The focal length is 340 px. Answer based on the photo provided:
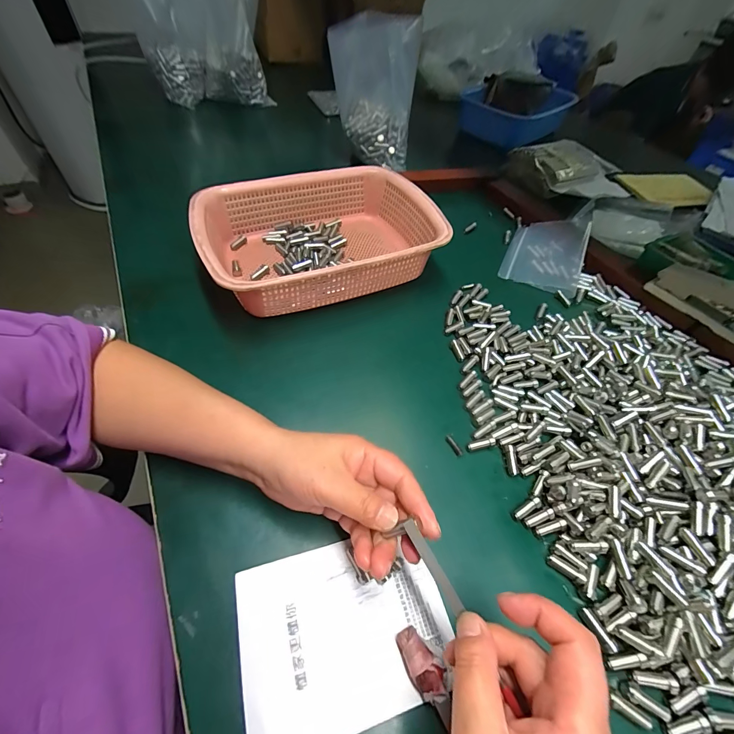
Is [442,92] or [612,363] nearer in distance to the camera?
[612,363]

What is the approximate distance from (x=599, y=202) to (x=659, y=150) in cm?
167.2

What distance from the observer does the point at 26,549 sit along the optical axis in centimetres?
18.1

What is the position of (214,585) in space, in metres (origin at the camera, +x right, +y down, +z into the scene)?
(-0.110, 0.158, 0.249)

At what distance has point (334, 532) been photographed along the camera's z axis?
27.7 centimetres

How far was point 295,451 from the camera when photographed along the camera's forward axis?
0.797ft

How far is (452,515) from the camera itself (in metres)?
0.298

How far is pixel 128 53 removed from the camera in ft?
3.391

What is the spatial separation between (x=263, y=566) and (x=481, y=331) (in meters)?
0.335

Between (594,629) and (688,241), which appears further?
(688,241)

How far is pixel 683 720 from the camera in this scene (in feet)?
0.711

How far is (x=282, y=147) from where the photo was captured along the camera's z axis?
1.170 metres

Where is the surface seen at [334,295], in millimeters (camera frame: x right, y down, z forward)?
(-40, -88, 419)

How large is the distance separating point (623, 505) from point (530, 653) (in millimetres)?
167

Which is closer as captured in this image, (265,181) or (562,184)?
(265,181)

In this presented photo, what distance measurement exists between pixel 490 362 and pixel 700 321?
285 millimetres

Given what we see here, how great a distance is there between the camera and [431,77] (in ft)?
3.132

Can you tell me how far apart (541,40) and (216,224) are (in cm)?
238.1

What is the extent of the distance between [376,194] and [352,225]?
0.199ft

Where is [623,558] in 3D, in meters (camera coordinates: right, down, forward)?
(0.196, 0.146, 0.263)

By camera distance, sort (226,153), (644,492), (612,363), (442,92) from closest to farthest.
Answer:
(644,492) < (612,363) < (442,92) < (226,153)

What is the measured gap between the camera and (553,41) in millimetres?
1880

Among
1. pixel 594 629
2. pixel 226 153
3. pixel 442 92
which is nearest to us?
pixel 594 629
